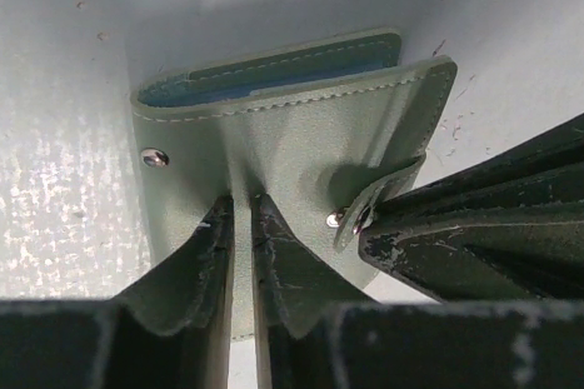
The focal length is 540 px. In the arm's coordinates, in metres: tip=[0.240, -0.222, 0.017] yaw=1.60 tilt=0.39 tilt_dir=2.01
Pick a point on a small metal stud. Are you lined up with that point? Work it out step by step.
Small metal stud: pixel (155, 159)
Spot straight below the gripper: (227, 180)
Offset right in the image ≈ -0.021 m
Offset up in the image ≈ 0.026 m
Image right, in the arm's axes = (cos(yaw), sin(yaw)) = (cos(1.60), sin(1.60)) = (-0.029, 1.000)
Image up, in the arm's axes = (-sin(yaw), cos(yaw)) = (-1.000, -0.029)
Move = offset right × image right + offset up × image up = -0.021 × (-0.029, 1.000) + 0.026 × (-1.000, -0.029) = (-0.025, -0.022) m
New position = tip + move = (0.240, -0.222) + (-0.025, -0.022) = (0.215, -0.244) m
Distance to move = √((-0.025)² + (-0.022)²) = 0.033 m
Lined up (within 0.02 m)? 0.033 ≥ 0.02, so no
